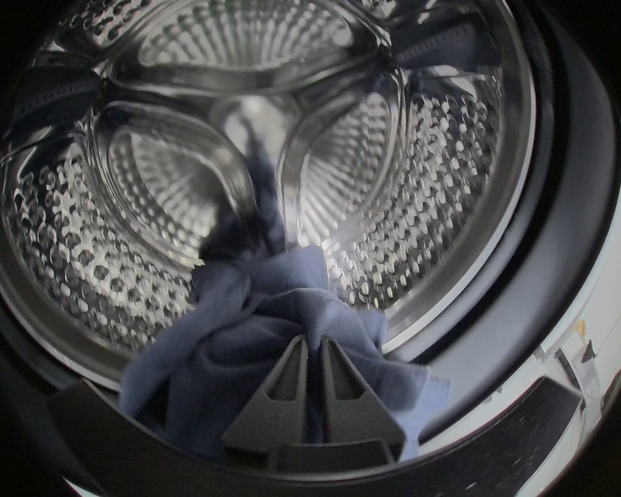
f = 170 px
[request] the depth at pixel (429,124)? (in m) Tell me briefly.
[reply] From the lens, pixel (429,124) is about 0.174 metres away.
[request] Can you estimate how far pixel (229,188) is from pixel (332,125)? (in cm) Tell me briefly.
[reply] The distance from pixel (332,125) to pixel (229,188) is 16.5 centimetres.
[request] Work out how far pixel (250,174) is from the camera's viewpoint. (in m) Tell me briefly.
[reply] The estimated depth of pixel (250,174) from the camera is 0.198 metres.
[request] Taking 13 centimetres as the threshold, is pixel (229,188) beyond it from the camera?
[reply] Yes.
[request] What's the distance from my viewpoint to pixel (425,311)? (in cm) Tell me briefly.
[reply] From the lens, pixel (425,311) is about 11.1 centimetres away.
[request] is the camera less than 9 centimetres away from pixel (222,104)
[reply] No.
